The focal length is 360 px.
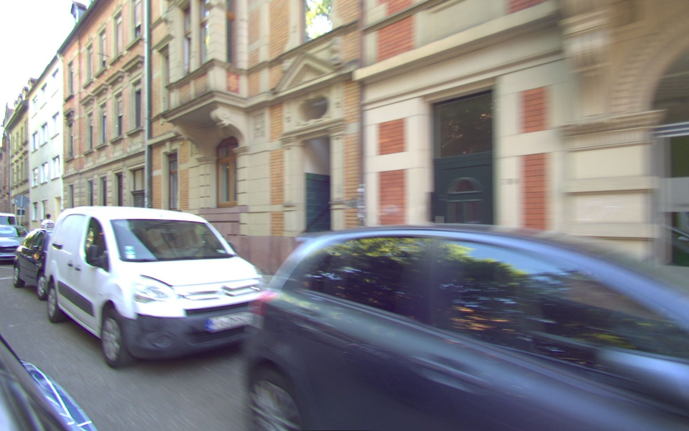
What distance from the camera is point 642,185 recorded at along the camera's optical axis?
4.18m

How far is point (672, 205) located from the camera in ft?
14.1

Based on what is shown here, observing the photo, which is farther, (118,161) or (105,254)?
(118,161)

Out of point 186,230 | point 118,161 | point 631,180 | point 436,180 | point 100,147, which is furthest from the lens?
point 100,147

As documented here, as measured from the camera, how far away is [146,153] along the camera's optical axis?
45.9 feet

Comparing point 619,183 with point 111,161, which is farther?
point 111,161

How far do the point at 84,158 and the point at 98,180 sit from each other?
10.0ft

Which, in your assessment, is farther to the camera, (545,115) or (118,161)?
(118,161)

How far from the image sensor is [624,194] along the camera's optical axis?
4.37m

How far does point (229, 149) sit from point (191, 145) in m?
1.95

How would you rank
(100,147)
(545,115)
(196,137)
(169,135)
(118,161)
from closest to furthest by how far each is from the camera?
(545,115)
(196,137)
(169,135)
(118,161)
(100,147)

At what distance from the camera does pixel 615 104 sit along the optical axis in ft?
14.4

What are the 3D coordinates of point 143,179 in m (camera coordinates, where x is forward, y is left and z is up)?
(15.14, 8.30, 1.43)

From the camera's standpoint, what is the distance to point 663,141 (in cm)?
436

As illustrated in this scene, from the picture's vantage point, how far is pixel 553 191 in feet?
16.1

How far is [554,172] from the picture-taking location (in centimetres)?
491

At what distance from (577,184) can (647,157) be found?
75 centimetres

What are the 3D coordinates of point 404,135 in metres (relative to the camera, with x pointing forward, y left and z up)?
(6.47, -1.19, 1.38)

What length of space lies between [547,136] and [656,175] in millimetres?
1283

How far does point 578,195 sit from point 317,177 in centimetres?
576

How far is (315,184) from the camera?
9015 mm

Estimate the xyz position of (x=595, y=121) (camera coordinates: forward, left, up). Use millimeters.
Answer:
(4429, -3167, 1110)

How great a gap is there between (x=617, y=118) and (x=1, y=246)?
18.5 meters
